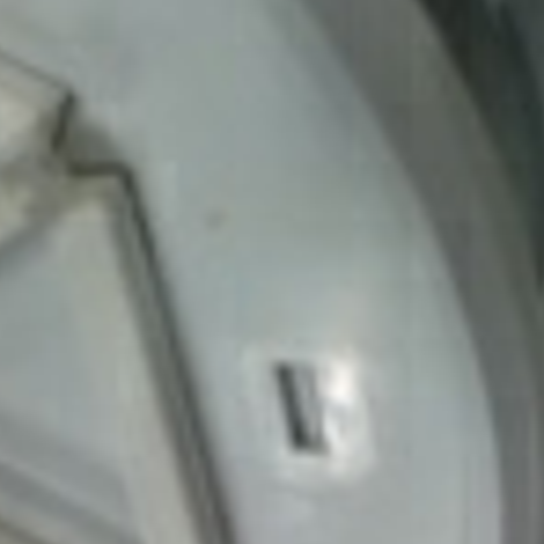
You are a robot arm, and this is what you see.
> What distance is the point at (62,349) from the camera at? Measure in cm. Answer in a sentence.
The camera sees the point at (62,349) at a depth of 17.9 centimetres.
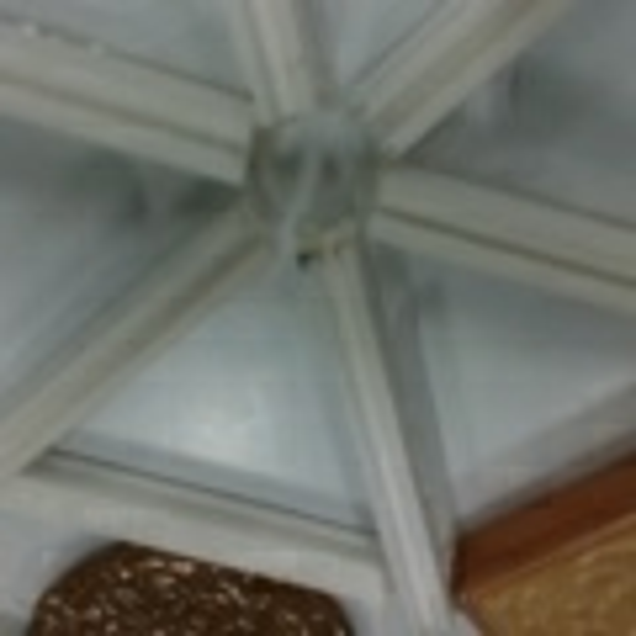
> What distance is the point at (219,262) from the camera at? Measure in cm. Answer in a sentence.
The camera sees the point at (219,262) at a depth of 10.9 centimetres.
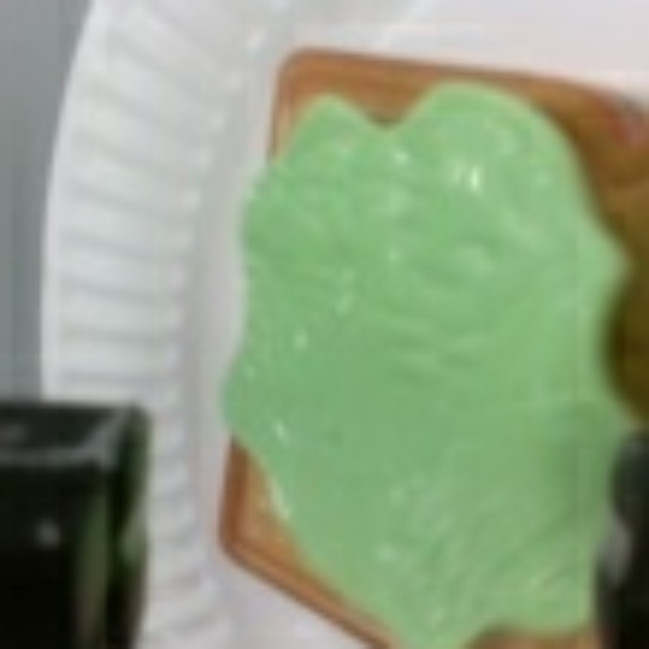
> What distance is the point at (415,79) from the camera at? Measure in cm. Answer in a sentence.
The camera sees the point at (415,79) at a depth of 11.8 centimetres.
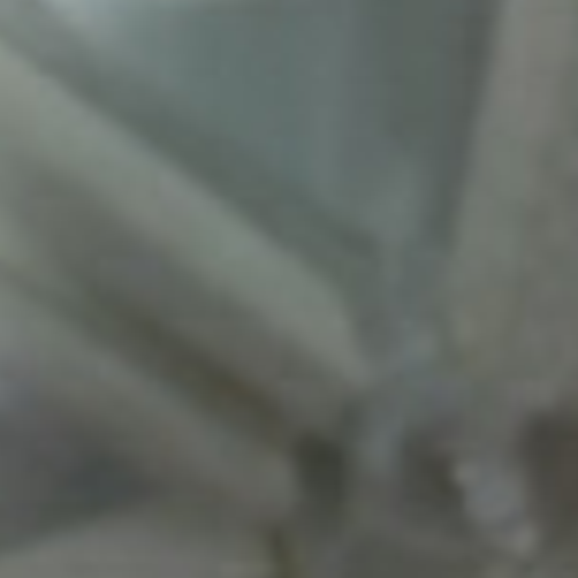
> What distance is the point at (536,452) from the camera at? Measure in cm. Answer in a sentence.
The camera sees the point at (536,452) at a depth of 5.6 centimetres.
